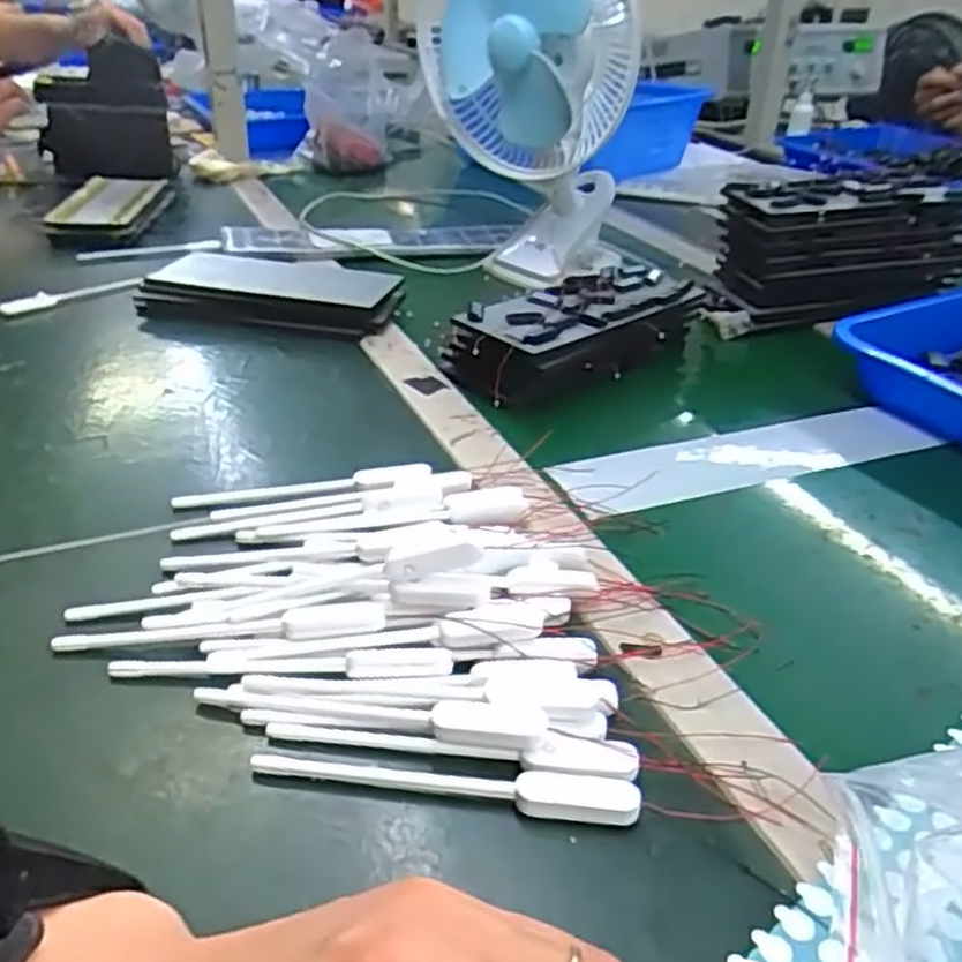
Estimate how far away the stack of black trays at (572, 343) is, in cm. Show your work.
Endpoints: (440, 366), (706, 295)
Real size ≈ 20.9 cm
Size in the image = √((706 - 440)² + (366 - 295)²) = 275 px
Focal length ≈ 860 px
Depth = focal length × real size / size in the image = 860 × 20.9 / 275 = 65.4 cm
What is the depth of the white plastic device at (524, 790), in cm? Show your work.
Endpoints: (250, 765), (642, 804)
Real size ≈ 14.7 cm
Size in the image = √((642 - 250)² + (804 - 765)²) = 394 px
Depth = focal length × real size / size in the image = 860 × 14.7 / 394 = 32.1 cm
